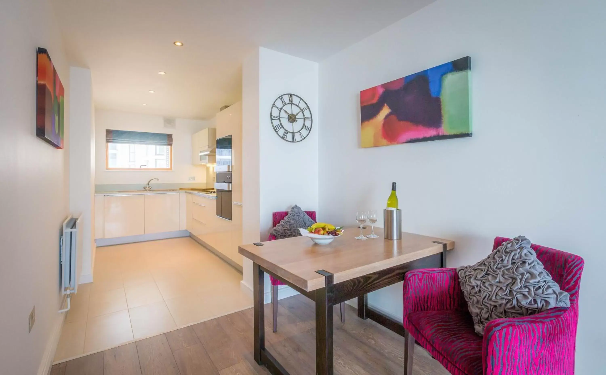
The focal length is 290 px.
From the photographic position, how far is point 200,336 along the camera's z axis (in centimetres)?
219

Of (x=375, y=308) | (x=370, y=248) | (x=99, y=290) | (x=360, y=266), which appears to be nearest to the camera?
(x=360, y=266)

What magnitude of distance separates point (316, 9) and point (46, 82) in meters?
1.81

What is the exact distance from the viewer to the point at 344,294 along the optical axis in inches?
55.4

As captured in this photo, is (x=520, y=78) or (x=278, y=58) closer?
(x=520, y=78)

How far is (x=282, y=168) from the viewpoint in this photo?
2908 mm

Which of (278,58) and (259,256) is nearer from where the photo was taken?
(259,256)

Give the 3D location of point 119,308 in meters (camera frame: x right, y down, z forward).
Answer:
(-1.66, 1.09, 2.65)

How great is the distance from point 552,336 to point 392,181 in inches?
56.6

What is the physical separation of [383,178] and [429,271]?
1.04m

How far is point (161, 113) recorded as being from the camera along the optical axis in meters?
5.50

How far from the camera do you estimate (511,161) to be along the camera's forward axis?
5.54ft

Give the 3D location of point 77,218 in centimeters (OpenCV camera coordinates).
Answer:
(-219, 30, 286)

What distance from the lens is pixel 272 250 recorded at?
1.71 meters

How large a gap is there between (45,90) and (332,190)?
2292 millimetres

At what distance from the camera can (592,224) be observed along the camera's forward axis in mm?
1417

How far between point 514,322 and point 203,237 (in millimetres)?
4460

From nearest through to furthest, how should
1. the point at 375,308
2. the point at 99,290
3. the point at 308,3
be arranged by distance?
1. the point at 308,3
2. the point at 375,308
3. the point at 99,290

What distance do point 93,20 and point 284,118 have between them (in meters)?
1.68

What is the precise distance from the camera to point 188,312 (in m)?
2.57

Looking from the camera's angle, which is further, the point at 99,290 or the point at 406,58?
the point at 99,290

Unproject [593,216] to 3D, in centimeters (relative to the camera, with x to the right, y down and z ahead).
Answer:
(139, 14, 141)

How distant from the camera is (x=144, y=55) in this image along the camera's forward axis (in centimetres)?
288
